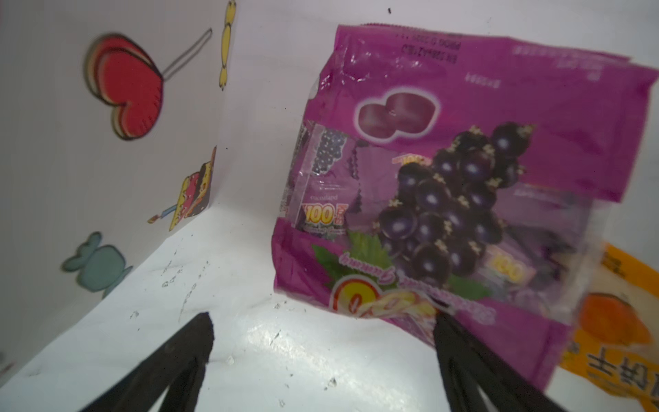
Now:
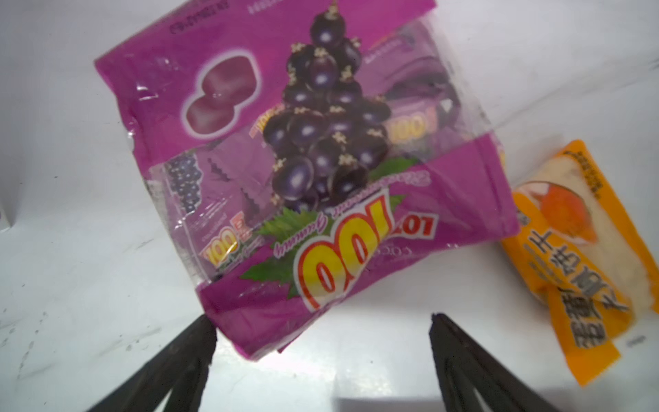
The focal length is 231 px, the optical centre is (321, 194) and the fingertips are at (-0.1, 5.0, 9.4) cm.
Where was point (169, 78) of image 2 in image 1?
[373, 75]
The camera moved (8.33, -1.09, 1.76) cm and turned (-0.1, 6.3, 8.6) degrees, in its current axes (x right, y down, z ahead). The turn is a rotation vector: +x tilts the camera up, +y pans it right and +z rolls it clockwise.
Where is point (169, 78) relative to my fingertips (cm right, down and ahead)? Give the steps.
In image 1: (373, 75)
Lens distortion: small
Corrected for the turn = (373, 75) rotated by (0.1, -6.3, -8.6) degrees = (329, 72)
Disparity in x = 329 − 169 = 160 px
Pixels from centre = 329 − 321 = 8 px
Depth = (focal length × move right − pixels from centre × move ahead) / disparity = (231 × 8.33 − 8 × 1.76) / 160 = (1924.23 − 14.08) / 160 = 1910.15 / 160 = 11.9 cm
Right of the camera ≈ -7.8 cm
Down from the camera ≈ -5.6 cm
Offset = (right, down, depth) − fingertips = (-7.8, -5.6, 11.9) − (-0.1, 5.0, 9.4) = (-7.7, -10.6, 2.5) cm
Between the fingers? no
